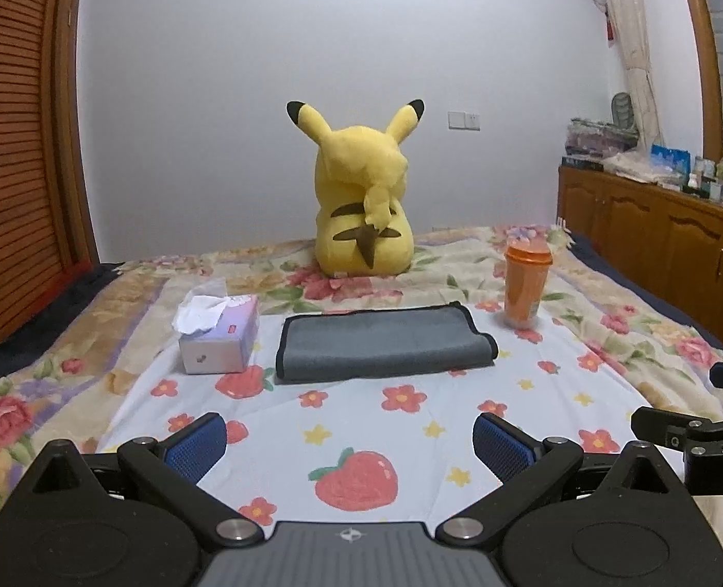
How far into the scene is the spot at pixel (327, 384), counting from the camera?
0.478 metres.

Need depth of the spot at pixel (85, 300) from the camera.
0.716 metres.

Quick one: the spot at pixel (451, 407) nearer the lens than the spot at pixel (200, 301)?
Yes.

Between the spot at pixel (200, 301) and the spot at pixel (327, 384), how far is it?
0.240 metres.

